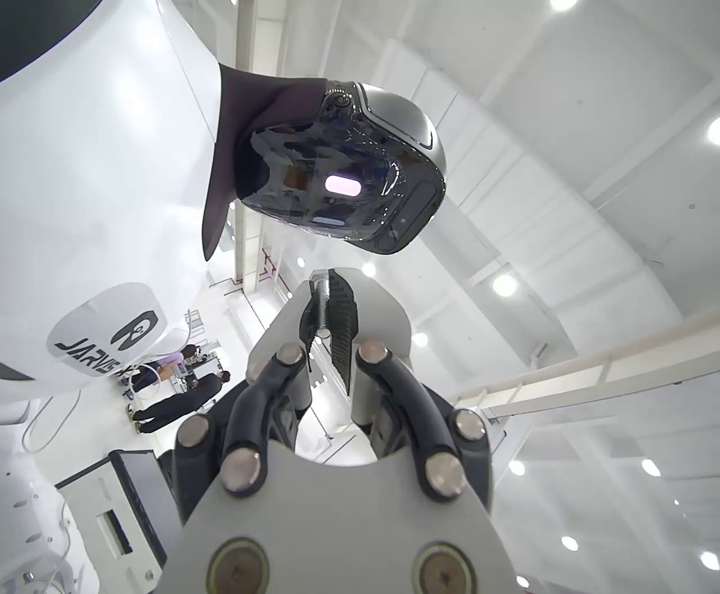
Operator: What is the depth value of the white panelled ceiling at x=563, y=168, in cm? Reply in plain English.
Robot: In this image, the depth of the white panelled ceiling at x=563, y=168 is roughly 200.8 cm.
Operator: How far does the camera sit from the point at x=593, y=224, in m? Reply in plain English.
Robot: The distance between the lens and the point at x=593, y=224 is 1.915 m.
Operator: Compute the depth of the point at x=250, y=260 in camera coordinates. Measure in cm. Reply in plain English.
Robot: Measured from the camera, the point at x=250, y=260 is 668.0 cm away.
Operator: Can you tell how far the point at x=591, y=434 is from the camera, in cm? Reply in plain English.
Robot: Seen from the camera, the point at x=591, y=434 lies at a depth of 263.5 cm.
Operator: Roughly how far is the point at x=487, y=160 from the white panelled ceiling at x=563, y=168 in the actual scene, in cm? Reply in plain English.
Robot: Measured in 3D, the distance from the point at x=487, y=160 to the white panelled ceiling at x=563, y=168 is 60.0 cm.
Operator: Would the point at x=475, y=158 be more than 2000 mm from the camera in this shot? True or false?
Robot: True.
